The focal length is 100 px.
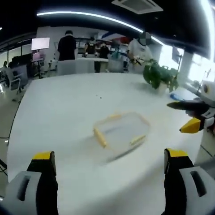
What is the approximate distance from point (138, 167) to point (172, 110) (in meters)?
0.53

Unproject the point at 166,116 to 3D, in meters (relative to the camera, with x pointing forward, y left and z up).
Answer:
(0.487, -0.351, -0.052)

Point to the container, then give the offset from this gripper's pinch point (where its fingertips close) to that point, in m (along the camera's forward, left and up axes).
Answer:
(121,130), offset (0.235, -0.054, -0.041)

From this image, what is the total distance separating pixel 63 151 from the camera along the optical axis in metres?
0.25

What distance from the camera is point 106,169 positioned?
0.23 meters

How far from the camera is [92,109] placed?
1.501 ft

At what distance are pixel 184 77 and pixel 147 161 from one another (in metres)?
4.57

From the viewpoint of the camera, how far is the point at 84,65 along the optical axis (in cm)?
101.6

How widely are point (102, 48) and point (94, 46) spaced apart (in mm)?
424

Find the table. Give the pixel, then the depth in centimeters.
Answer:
[62,108], 43.2 centimeters

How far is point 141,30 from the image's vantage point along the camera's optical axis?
10.341 feet

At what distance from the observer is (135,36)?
4.17 meters

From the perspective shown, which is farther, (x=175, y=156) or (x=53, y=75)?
(x=53, y=75)

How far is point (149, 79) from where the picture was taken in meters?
0.80

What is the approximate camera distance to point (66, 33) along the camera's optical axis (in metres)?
1.60

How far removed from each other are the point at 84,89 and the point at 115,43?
401.9cm

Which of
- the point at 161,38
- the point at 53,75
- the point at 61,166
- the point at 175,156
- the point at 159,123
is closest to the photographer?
the point at 175,156

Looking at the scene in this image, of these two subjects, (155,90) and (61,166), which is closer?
(61,166)

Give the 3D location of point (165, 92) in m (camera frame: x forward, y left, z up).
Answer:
(0.887, -0.632, 0.169)
